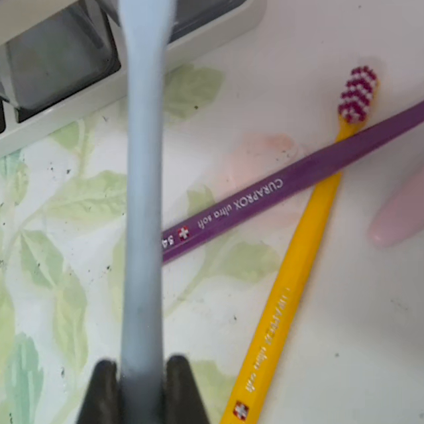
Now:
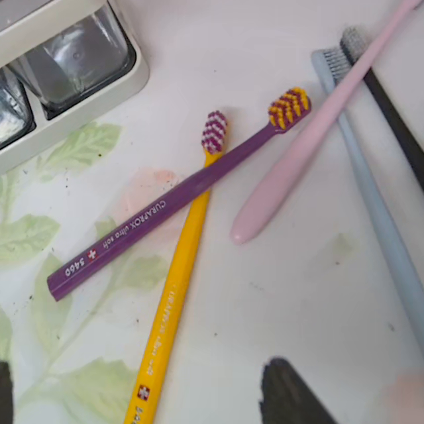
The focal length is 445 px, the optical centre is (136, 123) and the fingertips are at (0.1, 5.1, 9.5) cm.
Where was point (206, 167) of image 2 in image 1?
[341, 141]
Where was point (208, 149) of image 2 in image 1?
[347, 117]
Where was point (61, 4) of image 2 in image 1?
out of view
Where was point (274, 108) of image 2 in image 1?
out of view
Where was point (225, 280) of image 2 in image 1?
[355, 290]
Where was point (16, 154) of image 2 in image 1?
[95, 98]
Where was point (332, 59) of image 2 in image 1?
out of view
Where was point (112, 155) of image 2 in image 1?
[211, 108]
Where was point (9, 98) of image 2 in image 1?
[89, 30]
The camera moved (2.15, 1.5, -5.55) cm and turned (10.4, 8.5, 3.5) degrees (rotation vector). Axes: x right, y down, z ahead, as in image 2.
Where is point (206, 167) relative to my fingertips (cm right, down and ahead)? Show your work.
Same point in image 1: (341, 141)
Lens distortion: small
Corrected for the turn = (341, 141) rotated by (-10.4, -8.5, -3.5) degrees = (272, 210)
Disparity in x = 272 - 206 = 66 px
Pixels from centre = 272 - 136 = 136 px
Depth = (focal length · move right - pixels from centre · move ahead) / disparity = (445 · 2.15 - 136 · (-5.55)) / 66 = (956.75 - (-754.8)) / 66 = 1711.55 / 66 = 25.9 cm
Right of the camera ≈ 4.1 cm
Down from the camera ≈ 2.4 cm
From the fingertips = (right, down, depth) - fingertips = (4.1, 2.4, 25.9) - (0.1, 5.1, 9.5) = (4.0, -2.7, 16.4) cm
Between the fingers? no
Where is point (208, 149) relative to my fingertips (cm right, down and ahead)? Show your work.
Same point in image 1: (347, 117)
Lens distortion: small
Corrected for the turn = (347, 117) rotated by (-10.4, -8.5, -3.5) degrees = (274, 186)
Disparity in x = 274 - 208 = 66 px
Pixels from centre = 274 - 136 = 138 px
Depth = (focal length · move right - pixels from centre · move ahead) / disparity = (445 · 2.15 - 138 · (-5.55)) / 66 = (956.75 - (-765.9)) / 66 = 1722.65 / 66 = 26.1 cm
Right of the camera = (x - centre x) · depth / focal length = (208 - 136) · 26.1 / 445 = 4.2 cm
Down from the camera = (y - centre y) · depth / focal length = (149 - 123) · 26.1 / 445 = 1.5 cm
From the fingertips = (right, down, depth) - fingertips = (4.2, 1.5, 26.1) - (0.1, 5.1, 9.5) = (4.1, -3.6, 16.6) cm
Between the fingers? no
